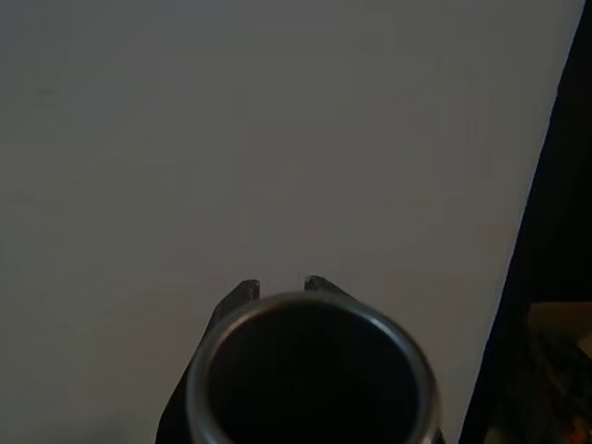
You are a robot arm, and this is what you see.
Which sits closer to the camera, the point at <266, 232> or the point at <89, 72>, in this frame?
The point at <89, 72>.
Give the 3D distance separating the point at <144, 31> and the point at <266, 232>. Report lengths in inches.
About 5.5 inches.
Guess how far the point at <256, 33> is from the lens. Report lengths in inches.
About 10.9 inches.
